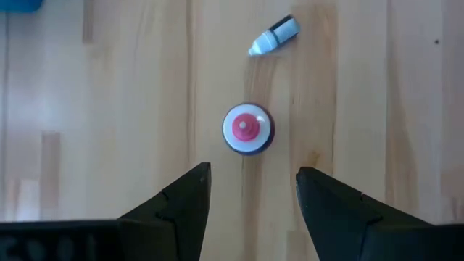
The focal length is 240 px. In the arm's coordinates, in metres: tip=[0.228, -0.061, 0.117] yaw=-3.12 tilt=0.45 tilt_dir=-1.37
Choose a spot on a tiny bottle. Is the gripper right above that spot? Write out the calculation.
Tiny bottle: at (284, 30)
Where the gripper would land: (255, 164)
Gap right in the image: about 0.028 m
Gap up in the image: about 0.119 m
Image right, in the arm's axes = (cos(yaw), sin(yaw)) = (cos(-3.12), sin(-3.12)) = (-1.000, -0.022)
Image up, in the arm's axes = (-sin(yaw), cos(yaw)) = (0.022, -1.000)
Move = gap right * image right + gap up * image up = 0.028 * (-1.000, -0.022) + 0.119 * (0.022, -1.000) = (-0.025, -0.120) m
Target = tip + move = (0.228, -0.061) + (-0.025, -0.120) = (0.203, -0.181) m
Length of the move = sqrt((-0.025)^2 + (-0.120)^2) = 0.123 m
Lined up (within 0.02 m)? 0.123 >= 0.02, so no
